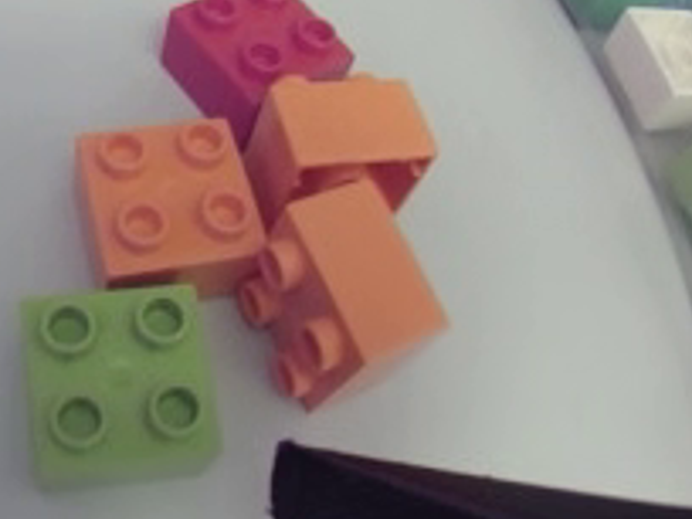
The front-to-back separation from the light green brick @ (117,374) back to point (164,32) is 0.06 m.
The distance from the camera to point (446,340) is 0.17 m.
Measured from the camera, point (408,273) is 0.14 m away.
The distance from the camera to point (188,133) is 0.15 m.
